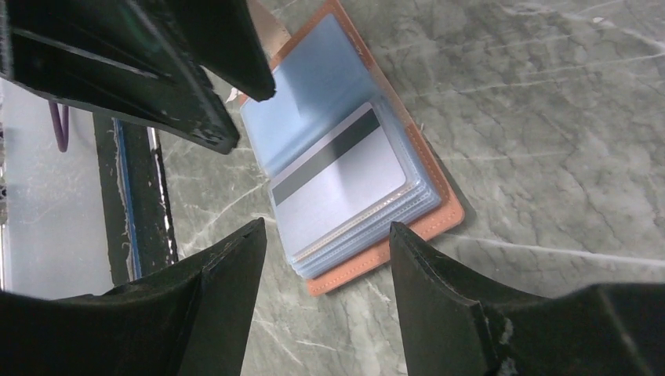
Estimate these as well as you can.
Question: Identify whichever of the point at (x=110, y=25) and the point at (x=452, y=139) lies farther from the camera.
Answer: the point at (x=452, y=139)

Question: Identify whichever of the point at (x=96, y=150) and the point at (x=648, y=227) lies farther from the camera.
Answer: the point at (x=96, y=150)

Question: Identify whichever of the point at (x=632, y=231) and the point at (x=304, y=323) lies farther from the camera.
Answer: the point at (x=304, y=323)

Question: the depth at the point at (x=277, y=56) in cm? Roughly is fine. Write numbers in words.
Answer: twenty-four centimetres

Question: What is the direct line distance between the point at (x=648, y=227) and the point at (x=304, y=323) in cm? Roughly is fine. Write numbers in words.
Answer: eighteen centimetres

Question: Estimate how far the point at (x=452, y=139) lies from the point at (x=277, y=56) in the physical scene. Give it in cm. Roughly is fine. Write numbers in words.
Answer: fourteen centimetres

